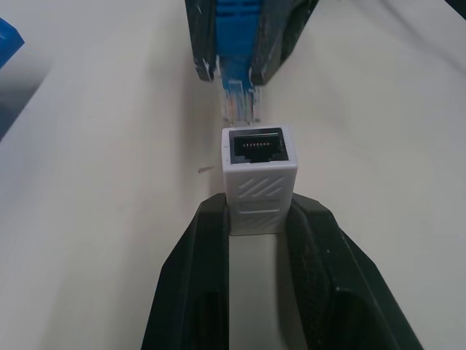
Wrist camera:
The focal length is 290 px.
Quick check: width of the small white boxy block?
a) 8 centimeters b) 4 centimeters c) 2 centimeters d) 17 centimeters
c) 2 centimeters
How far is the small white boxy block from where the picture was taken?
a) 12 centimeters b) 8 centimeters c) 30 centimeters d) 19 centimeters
b) 8 centimeters
